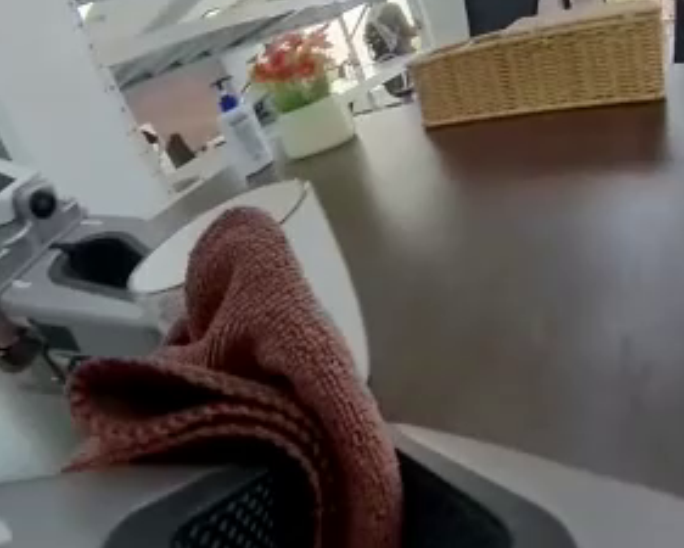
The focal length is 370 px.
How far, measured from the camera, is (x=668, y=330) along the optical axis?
0.129 meters

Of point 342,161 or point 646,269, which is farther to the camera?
point 342,161

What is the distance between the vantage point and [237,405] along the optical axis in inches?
3.40

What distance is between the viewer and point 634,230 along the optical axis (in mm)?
183

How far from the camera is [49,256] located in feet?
0.614

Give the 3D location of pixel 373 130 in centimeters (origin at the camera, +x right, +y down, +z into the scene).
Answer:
(5.1, -23.8, 57.7)

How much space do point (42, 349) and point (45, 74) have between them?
77.4cm

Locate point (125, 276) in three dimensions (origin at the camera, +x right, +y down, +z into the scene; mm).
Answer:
(-138, 3, 217)

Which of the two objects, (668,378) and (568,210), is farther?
(568,210)

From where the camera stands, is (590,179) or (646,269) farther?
(590,179)

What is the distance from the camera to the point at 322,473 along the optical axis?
8.6cm

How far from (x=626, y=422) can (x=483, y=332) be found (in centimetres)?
7.8

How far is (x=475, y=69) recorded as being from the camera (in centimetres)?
38.9

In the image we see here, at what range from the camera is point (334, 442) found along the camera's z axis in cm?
8.4

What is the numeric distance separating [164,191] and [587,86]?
0.913m

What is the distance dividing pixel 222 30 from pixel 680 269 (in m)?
1.372

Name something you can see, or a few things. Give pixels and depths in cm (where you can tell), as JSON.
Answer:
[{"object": "mug", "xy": [334, 278]}, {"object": "cloth", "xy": [276, 412], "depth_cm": 8.7}]

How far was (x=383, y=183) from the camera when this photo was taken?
1.234 ft
